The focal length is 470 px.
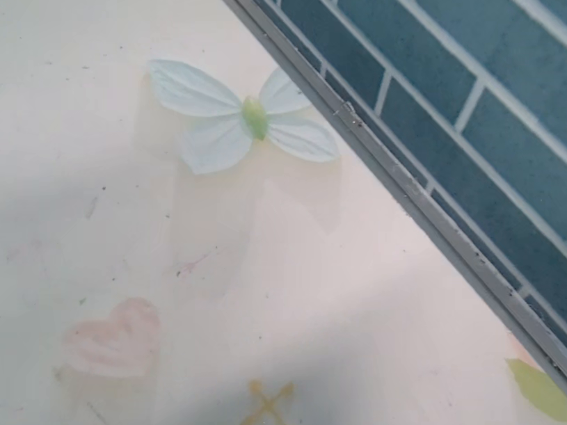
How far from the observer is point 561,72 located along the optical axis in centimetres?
21.5

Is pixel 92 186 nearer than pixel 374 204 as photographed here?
Yes

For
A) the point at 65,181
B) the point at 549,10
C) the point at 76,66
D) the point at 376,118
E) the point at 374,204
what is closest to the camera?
the point at 549,10

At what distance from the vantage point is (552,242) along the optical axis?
24.9cm

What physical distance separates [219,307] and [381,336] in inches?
2.98

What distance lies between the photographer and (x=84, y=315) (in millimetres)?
201

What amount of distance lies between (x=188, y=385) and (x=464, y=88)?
0.207 meters

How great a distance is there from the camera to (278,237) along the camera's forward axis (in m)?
0.238

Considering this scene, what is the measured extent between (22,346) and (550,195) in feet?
0.840

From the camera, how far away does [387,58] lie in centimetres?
31.0

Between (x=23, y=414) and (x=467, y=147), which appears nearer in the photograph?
(x=23, y=414)

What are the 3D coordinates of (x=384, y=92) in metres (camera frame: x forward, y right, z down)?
(0.323, 0.070, -0.074)

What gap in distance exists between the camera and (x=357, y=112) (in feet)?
1.170

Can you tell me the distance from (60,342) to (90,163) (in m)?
0.089

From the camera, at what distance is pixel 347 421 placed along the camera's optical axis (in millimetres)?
187

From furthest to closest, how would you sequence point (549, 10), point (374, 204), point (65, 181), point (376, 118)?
point (376, 118)
point (374, 204)
point (65, 181)
point (549, 10)

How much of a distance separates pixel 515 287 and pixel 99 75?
0.273 meters

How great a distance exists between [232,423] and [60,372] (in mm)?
68

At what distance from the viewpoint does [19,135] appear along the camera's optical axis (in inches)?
9.92

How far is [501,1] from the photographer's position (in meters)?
0.230

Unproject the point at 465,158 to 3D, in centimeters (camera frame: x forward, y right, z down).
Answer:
(28.2, 11.3, -2.9)

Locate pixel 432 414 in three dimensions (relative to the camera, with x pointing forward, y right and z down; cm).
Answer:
(19.3, 6.6, 8.4)
